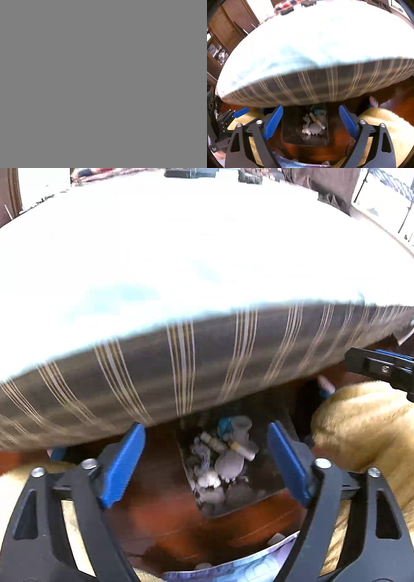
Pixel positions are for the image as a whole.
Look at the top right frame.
Input: Estimate the distance between the camera and the dark bin near (291, 129).
(A) 26 inches (B) 18 inches
Output: B
Input: Point (349, 103) is how far from the camera?
(A) 32 inches (B) 16 inches
Output: B
Input: What's the straight distance from point (332, 131) over to the dark bin near (291, 129)?
(A) 4 inches (B) 10 inches (C) 6 inches
Output: B
Input: How far does point (323, 120) lie from the point of view of this shot?
(A) 16 inches (B) 8 inches
Output: A
Input: Tell me how far into the scene point (306, 26) sits, measured from the camera.
(A) 16 inches (B) 3 inches (C) 9 inches (D) 5 inches
Output: B
